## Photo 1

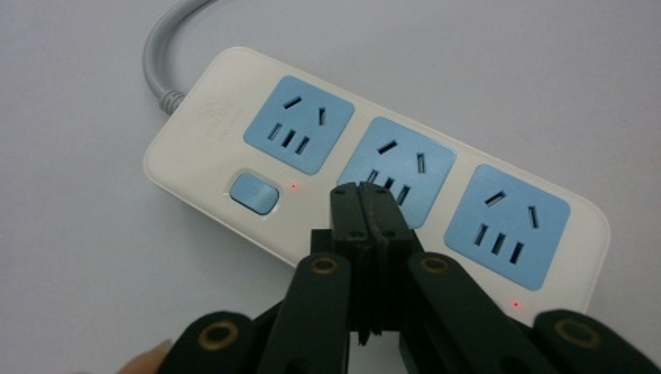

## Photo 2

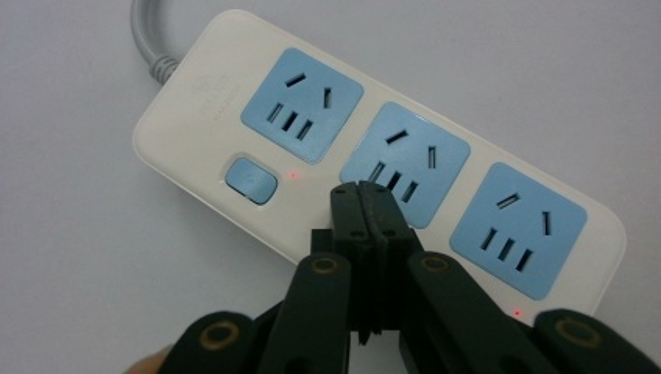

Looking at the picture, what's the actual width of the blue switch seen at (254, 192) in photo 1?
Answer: 0.5in
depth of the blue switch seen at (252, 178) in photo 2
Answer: 4.7in
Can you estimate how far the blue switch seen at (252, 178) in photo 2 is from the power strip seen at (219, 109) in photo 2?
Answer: 1.1in
